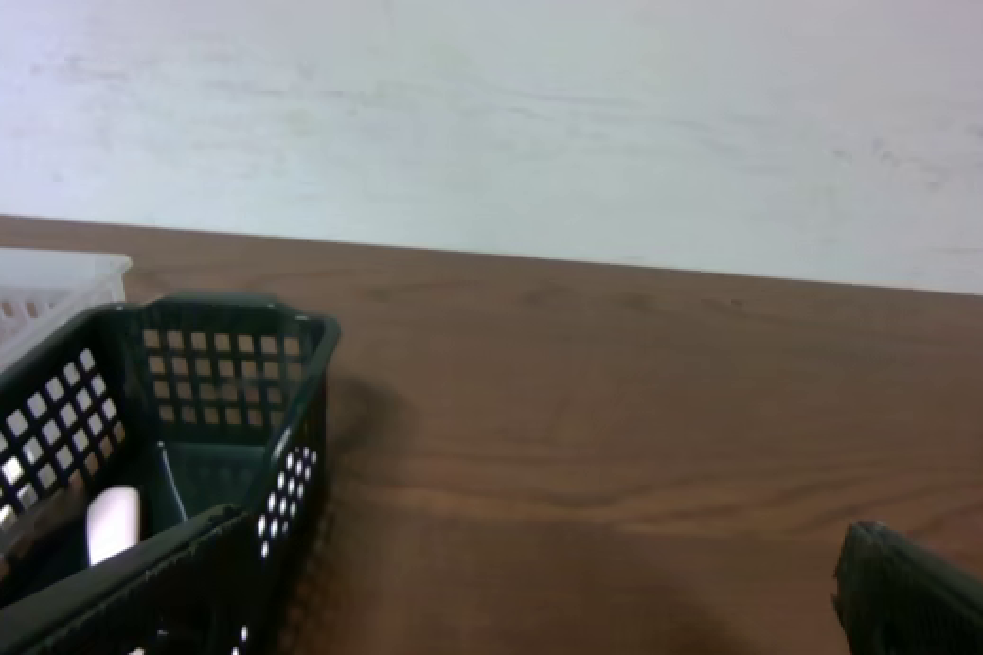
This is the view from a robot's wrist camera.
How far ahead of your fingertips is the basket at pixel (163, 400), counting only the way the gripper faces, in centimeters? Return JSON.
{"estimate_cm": 21.3}
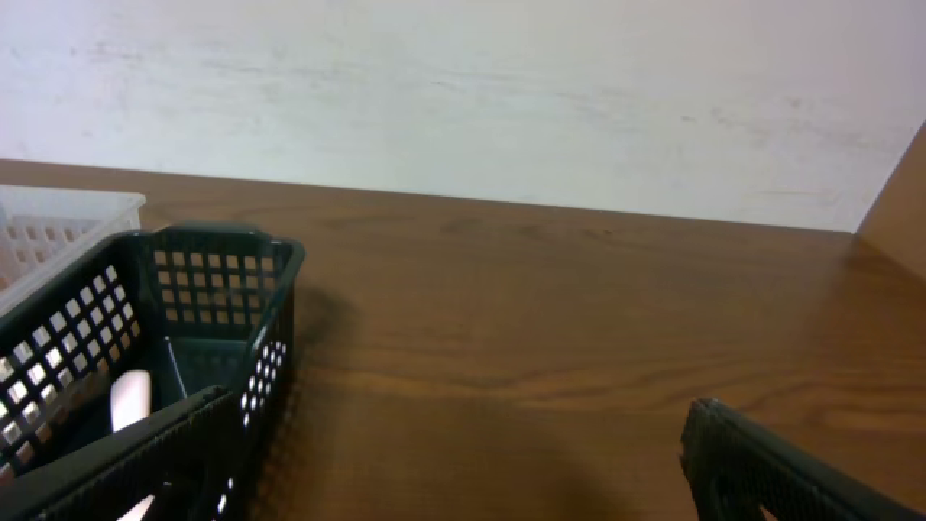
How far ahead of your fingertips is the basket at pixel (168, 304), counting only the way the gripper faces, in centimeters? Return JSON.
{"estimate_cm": 21.3}
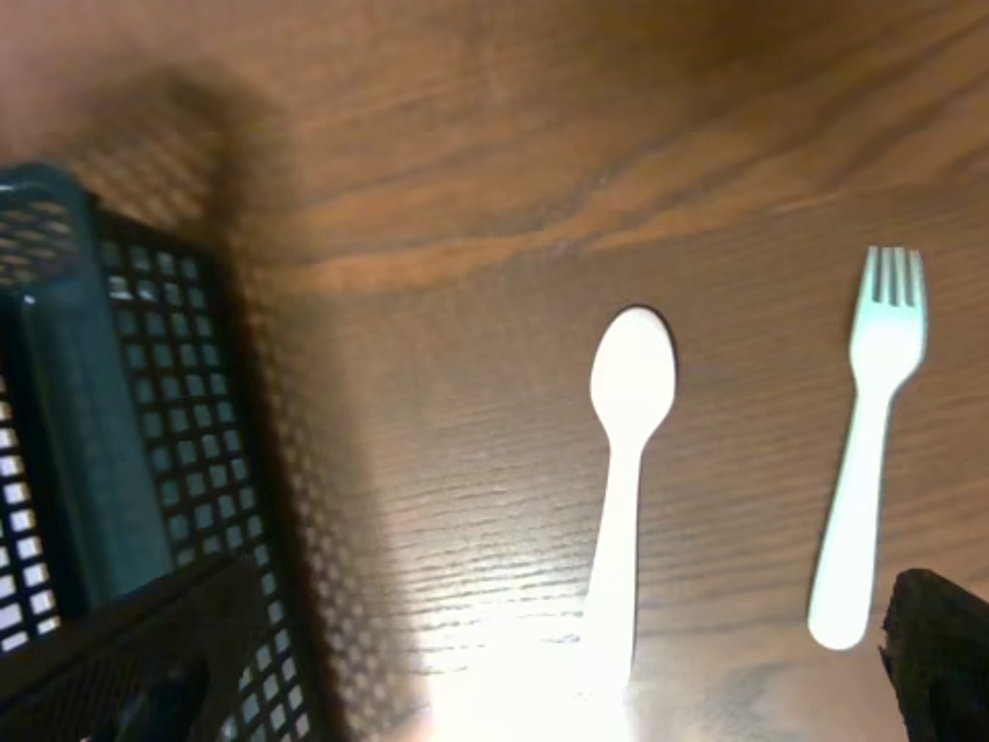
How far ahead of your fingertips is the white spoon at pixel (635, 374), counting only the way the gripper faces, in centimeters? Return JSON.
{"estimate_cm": 17.5}
